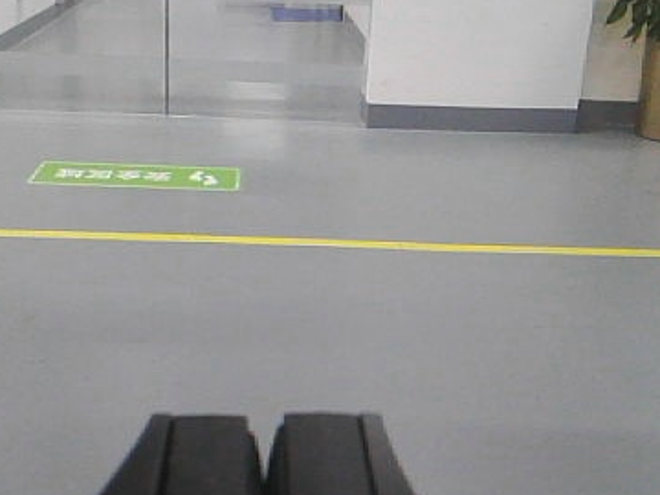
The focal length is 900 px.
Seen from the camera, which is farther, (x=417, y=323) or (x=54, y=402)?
(x=417, y=323)

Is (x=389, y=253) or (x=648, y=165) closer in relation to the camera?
(x=389, y=253)

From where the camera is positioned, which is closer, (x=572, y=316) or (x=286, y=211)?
(x=572, y=316)

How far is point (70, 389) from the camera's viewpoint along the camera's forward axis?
5.963 feet

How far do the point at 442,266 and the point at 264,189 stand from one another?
0.777 metres

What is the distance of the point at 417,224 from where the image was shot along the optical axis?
284.2cm

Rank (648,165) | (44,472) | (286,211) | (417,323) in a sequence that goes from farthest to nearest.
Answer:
(648,165) > (286,211) > (417,323) > (44,472)

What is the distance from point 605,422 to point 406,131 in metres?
2.244

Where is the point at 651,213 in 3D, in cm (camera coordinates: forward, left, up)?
(305.6, -104.7, 11.3)

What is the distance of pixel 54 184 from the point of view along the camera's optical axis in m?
2.986

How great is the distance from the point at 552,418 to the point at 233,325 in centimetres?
73.6

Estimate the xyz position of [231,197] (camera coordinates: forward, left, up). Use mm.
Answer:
(2971, 322, 167)

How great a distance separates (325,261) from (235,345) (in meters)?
0.562

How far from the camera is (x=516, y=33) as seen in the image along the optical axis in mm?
3843

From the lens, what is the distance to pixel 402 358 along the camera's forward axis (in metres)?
2.049

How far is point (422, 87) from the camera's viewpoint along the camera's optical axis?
388.9cm

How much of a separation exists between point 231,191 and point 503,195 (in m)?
0.936

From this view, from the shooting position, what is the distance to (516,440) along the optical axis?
70.41 inches

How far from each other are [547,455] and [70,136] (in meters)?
2.424

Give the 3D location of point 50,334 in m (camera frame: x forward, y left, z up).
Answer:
(2.016, 0.635, -0.200)

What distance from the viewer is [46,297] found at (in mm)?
2195

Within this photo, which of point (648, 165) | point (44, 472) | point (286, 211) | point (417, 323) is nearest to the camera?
point (44, 472)

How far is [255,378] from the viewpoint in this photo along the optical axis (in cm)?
191.9
